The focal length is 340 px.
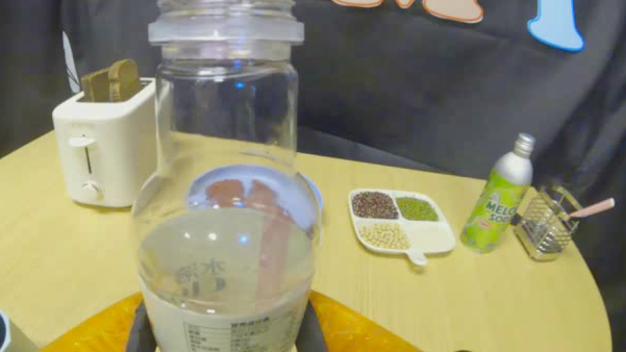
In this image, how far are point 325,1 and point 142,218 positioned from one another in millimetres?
747

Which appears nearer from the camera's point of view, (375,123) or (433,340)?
(433,340)

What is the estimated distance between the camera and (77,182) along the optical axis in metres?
0.412

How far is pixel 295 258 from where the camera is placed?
98mm

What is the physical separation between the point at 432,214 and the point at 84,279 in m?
0.511

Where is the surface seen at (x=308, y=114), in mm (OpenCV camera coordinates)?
(-7, -177, 844)

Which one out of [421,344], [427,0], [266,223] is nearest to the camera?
[266,223]

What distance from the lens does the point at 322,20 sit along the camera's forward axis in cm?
70.0

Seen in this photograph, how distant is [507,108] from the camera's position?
719 mm

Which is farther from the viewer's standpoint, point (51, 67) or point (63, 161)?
point (51, 67)

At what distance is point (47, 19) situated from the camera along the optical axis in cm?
66.5

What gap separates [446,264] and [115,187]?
48.5 cm

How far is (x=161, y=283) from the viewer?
3.47 inches

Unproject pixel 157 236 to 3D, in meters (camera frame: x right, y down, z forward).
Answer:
(-0.043, 0.020, 0.087)

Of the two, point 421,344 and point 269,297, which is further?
point 421,344

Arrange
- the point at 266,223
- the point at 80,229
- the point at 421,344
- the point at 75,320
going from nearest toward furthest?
the point at 266,223
the point at 75,320
the point at 421,344
the point at 80,229

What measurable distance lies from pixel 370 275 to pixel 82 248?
0.375 m

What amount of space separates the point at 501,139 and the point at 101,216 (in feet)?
2.861

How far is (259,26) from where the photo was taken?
0.077m

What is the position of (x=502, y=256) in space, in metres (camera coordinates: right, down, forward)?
(0.306, 0.142, 0.462)

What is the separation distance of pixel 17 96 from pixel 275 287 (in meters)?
1.004

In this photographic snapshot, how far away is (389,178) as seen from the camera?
2.131 feet

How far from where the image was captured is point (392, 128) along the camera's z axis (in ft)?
2.697
